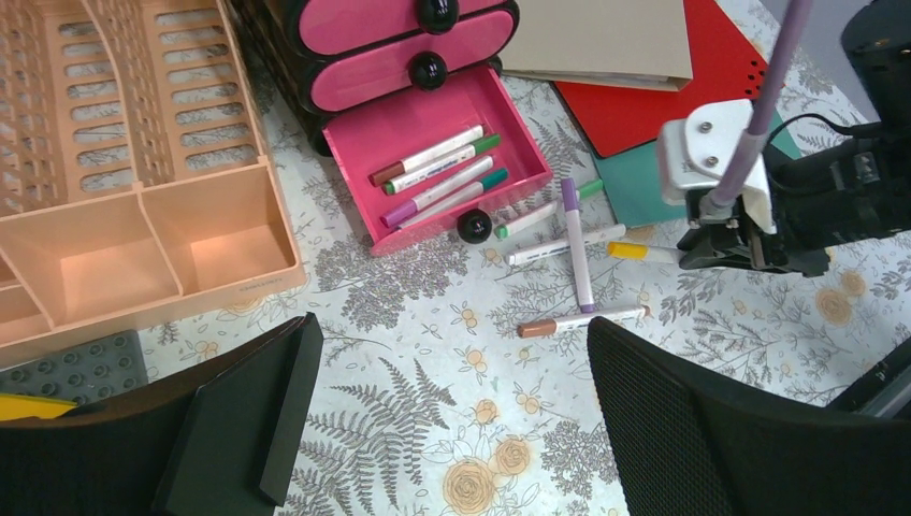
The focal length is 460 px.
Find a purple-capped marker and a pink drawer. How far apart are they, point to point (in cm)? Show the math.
Purple-capped marker: at (567, 185), depth ≈ 42.3 cm
Pink drawer: at (380, 131), depth ≈ 42.7 cm
Difference across the image ≈ 17.9 cm
Depth difference = 42.7 - 42.3 = 0.4 cm
Distance = √(difference across the image² + depth difference²) = √(17.9² + 0.4²) = 17.9 cm
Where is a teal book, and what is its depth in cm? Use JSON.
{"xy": [627, 171], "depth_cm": 47.1}
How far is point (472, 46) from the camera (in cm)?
38.1
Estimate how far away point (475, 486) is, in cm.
35.0
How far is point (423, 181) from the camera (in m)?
0.421
